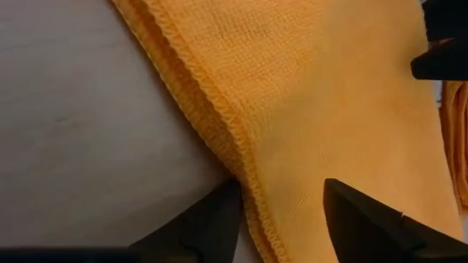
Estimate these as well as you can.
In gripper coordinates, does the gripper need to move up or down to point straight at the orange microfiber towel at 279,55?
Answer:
up
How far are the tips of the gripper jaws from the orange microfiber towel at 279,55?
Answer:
roughly 2.0 inches
